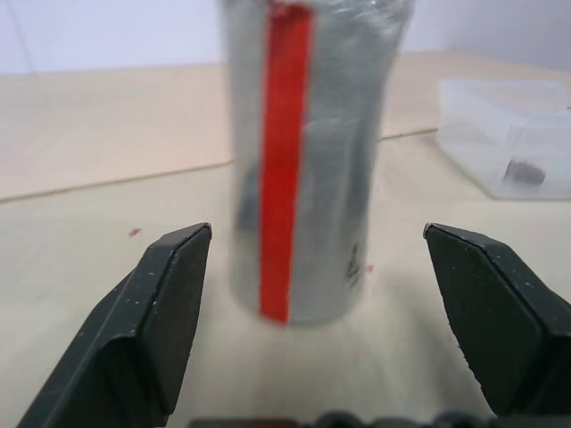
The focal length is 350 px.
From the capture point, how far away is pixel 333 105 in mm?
79

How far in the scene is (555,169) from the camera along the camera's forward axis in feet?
0.610

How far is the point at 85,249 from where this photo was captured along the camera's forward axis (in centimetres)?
14.4

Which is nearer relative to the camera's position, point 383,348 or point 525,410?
point 525,410

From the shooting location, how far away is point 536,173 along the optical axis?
187 mm

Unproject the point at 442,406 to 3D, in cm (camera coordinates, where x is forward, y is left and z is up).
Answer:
(9.0, -4.0, -5.0)

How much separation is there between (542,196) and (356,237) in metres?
0.147

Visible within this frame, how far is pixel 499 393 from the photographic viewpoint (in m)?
0.069

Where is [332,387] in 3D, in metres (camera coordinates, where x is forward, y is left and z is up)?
(0.095, -0.013, -0.047)

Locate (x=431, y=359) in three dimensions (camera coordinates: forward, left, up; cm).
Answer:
(10.2, -4.2, -4.2)

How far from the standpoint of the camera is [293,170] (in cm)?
8.5

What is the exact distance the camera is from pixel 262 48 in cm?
7.3

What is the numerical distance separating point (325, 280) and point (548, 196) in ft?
0.528

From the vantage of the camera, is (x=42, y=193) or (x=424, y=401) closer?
(x=424, y=401)

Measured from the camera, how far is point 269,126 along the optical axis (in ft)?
0.264

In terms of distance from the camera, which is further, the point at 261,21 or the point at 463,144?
the point at 463,144

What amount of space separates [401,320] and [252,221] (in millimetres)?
60

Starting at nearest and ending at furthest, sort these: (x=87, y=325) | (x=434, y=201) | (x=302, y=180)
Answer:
1. (x=87, y=325)
2. (x=302, y=180)
3. (x=434, y=201)

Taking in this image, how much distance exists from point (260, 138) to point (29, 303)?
0.101 meters

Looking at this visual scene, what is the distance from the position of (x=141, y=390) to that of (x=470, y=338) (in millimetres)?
71

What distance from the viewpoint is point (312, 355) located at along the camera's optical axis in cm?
10.3

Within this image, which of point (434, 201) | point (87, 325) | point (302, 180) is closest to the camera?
point (87, 325)
